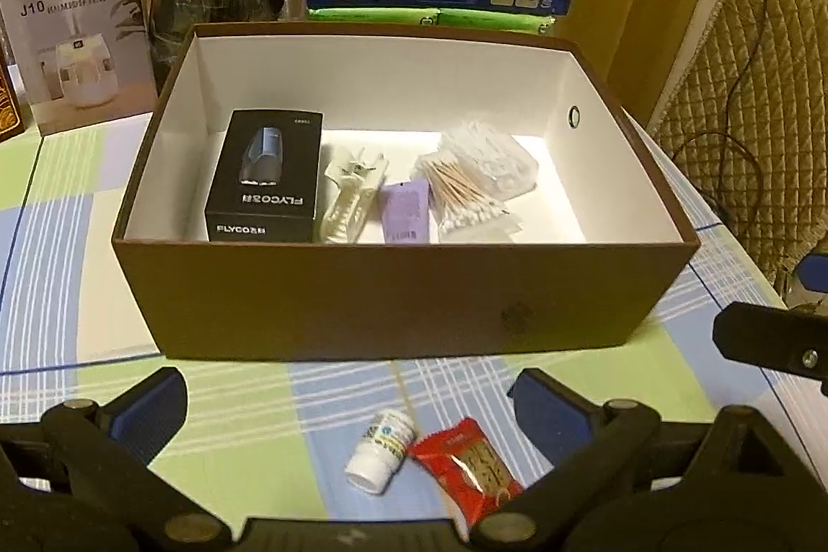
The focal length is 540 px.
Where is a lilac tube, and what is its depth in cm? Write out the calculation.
Pixel: (404, 213)
Endpoints: (381, 212), (429, 210)
Size in the image = √((429 − 381)² + (212 − 210)²) = 48 px
Physical size ≈ 3.8 cm
Distance from the camera = focal length × physical size ÷ size in the image = 540 × 3.8 ÷ 48 = 42.8 cm
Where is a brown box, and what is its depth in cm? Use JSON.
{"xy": [399, 304], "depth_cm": 30.5}
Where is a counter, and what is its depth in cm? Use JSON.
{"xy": [1, 304], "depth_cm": 36.0}
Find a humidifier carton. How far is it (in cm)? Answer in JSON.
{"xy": [76, 23], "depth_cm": 41.8}
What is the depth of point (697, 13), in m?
0.85
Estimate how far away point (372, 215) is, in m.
0.44
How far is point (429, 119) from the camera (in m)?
0.50
